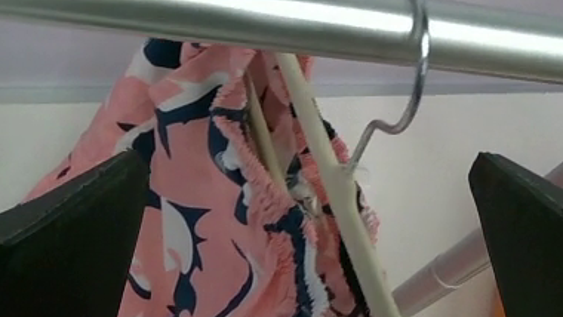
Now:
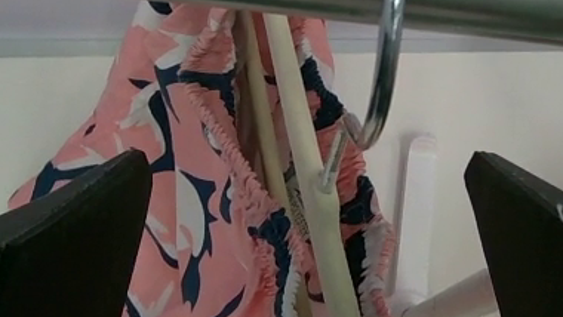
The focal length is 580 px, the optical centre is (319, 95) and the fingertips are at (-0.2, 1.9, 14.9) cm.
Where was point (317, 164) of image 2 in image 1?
[335, 163]
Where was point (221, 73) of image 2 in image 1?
[238, 109]
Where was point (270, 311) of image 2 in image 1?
[289, 284]
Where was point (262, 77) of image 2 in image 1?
[262, 116]
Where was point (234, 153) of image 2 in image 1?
[258, 166]
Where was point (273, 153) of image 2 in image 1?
[277, 169]
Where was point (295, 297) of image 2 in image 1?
[315, 264]
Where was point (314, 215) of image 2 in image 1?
[338, 197]
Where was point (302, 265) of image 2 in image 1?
[318, 243]
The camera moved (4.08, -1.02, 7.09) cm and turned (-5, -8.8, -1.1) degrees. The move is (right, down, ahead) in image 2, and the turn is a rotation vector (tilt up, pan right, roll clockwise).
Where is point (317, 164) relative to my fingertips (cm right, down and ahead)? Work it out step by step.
Match in image 1: (335, 163)
Lens distortion: small
With the camera's turn undone = (335, 163) rotated by (5, 8.8, 1.1) degrees = (424, 114)
Parallax in x = 424 - 317 = 107 px
Pixels from centre = 424 - 319 = 105 px
Depth = (focal length × move right - pixels from centre × move ahead) / parallax = (580 × 4.08 - 105 × 7.09) / 107 = (2366.4 - 744.45) / 107 = 1621.95 / 107 = 15.2 cm
Right of the camera = (x - centre x) × depth / focal length = (317 - 319) × 15.2 / 580 = -0.1 cm
Down from the camera = (y - centre y) × depth / focal length = (164 - 95) × 15.2 / 580 = 1.8 cm
From the fingertips = (right, down, depth) - fingertips = (-0.1, 1.8, 15.2) - (-0.2, 1.9, 14.9) = (0.1, -0.1, 0.3) cm
Between the fingers? yes
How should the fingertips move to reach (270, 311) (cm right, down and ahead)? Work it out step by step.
Match in image 1: (289, 284)
Lens distortion: small
With the camera's turn undone = (289, 284) rotated by (5, 8.8, 1.1) degrees = (375, 230)
Parallax in x = 375 - 270 = 105 px
Pixels from centre = 375 - 319 = 56 px
Depth = (focal length × move right - pixels from centre × move ahead) / parallax = (580 × 4.08 - 56 × 7.09) / 105 = (2366.4 - 397.04) / 105 = 1969.36 / 105 = 18.8 cm
Right of the camera = (x - centre x) × depth / focal length = (270 - 319) × 18.8 / 580 = -1.6 cm
Down from the camera = (y - centre y) × depth / focal length = (311 - 95) × 18.8 / 580 = 7.0 cm
From the fingertips = (right, down, depth) - fingertips = (-1.6, 7.0, 18.8) - (-0.2, 1.9, 14.9) = (-1.4, 5.1, 3.9) cm
Between the fingers? no
